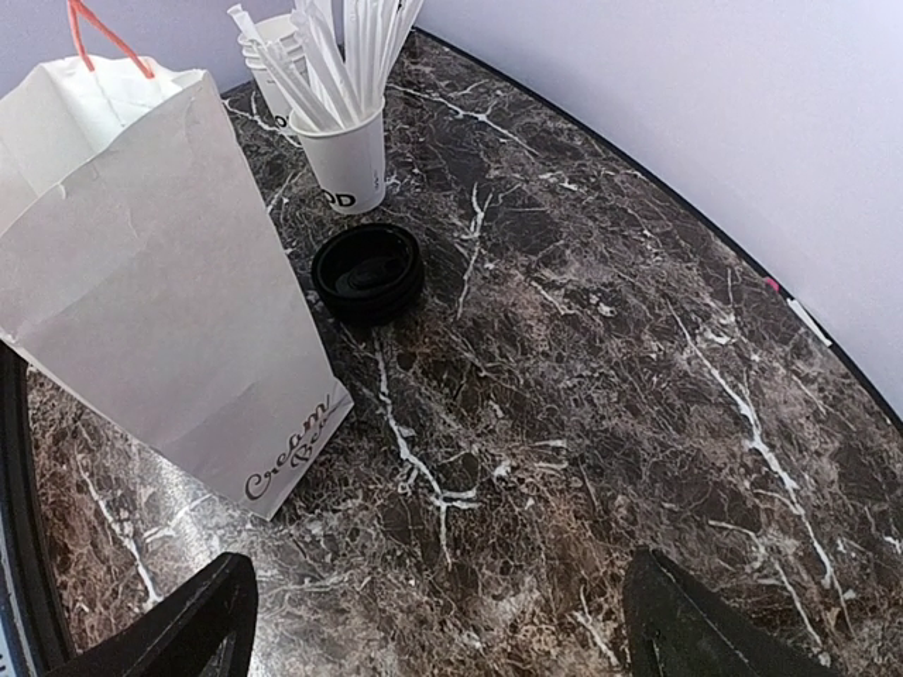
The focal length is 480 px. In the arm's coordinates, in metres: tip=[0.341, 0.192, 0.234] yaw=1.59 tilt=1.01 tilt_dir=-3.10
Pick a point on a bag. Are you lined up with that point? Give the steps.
Bag: pixel (151, 296)
Where the gripper would land, going straight down: (451, 604)
Error right in the image: about -0.110 m
Error up in the image: about 0.094 m
Image right, in the arm's axes = (cos(yaw), sin(yaw)) = (cos(1.59), sin(1.59)) = (-0.019, 1.000)
Image up, in the arm's axes = (-sin(yaw), cos(yaw)) = (-1.000, -0.019)
Move = error right * image right + error up * image up = -0.110 * (-0.019, 1.000) + 0.094 * (-1.000, -0.019) = (-0.092, -0.112) m
Goal = tip + move = (0.341, 0.192) + (-0.092, -0.112) = (0.249, 0.080) m
Length of the move = sqrt((-0.092)^2 + (-0.112)^2) = 0.145 m
Lined up (within 0.02 m)? 0.145 >= 0.02, so no
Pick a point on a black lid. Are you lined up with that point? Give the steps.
Black lid: pixel (368, 275)
Where the gripper would land, going straight down: (451, 604)
Error right in the image: about -0.065 m
Error up in the image: about 0.251 m
Image right, in the arm's axes = (cos(yaw), sin(yaw)) = (cos(1.59), sin(1.59)) = (-0.019, 1.000)
Image up, in the arm's axes = (-sin(yaw), cos(yaw)) = (-1.000, -0.019)
Move = error right * image right + error up * image up = -0.065 * (-0.019, 1.000) + 0.251 * (-1.000, -0.019) = (-0.250, -0.070) m
Goal = tip + move = (0.341, 0.192) + (-0.250, -0.070) = (0.091, 0.122) m
Length of the move = sqrt((-0.250)^2 + (-0.070)^2) = 0.260 m
Lined up (within 0.02 m)? 0.260 >= 0.02, so no
